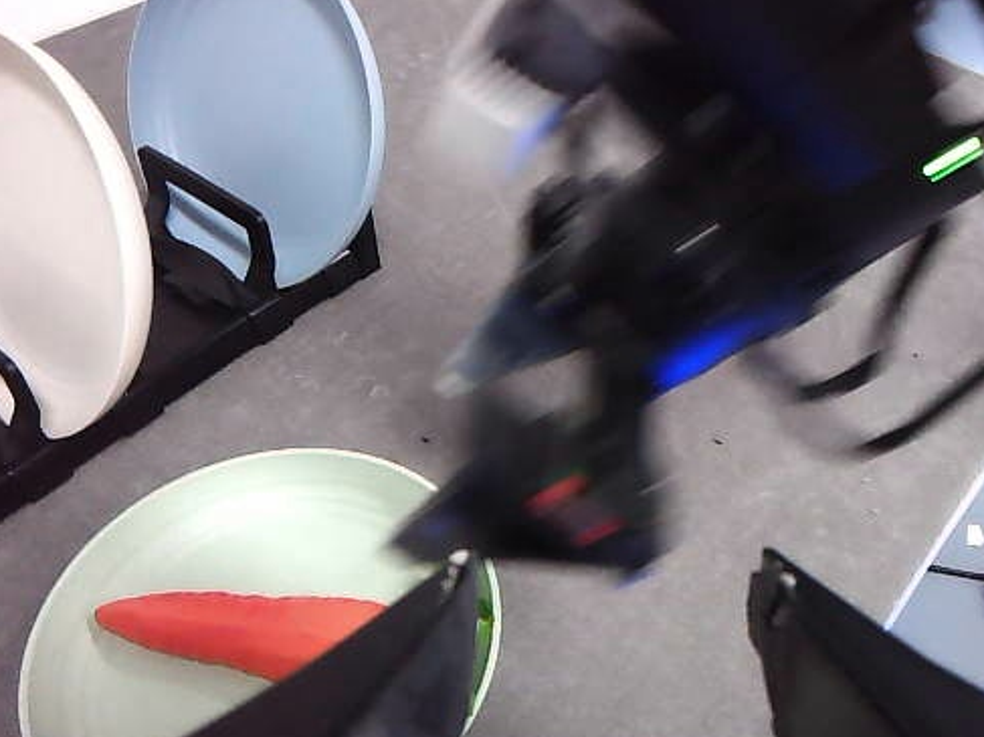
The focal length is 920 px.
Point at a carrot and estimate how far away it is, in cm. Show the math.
Location: (239, 626)
Edge pixels: (237, 669), (241, 595)
Span in pixels = √((241 - 237)² + (669 - 595)²) = 74 px
Actual span ≈ 3.2 cm
Depth = focal length × actual span / span in pixels = 920 × 3.2 / 74 = 39.8 cm
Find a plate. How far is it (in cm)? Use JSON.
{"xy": [259, 519], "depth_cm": 45.5}
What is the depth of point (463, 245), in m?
0.608
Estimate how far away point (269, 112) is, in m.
0.538
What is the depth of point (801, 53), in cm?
19.3
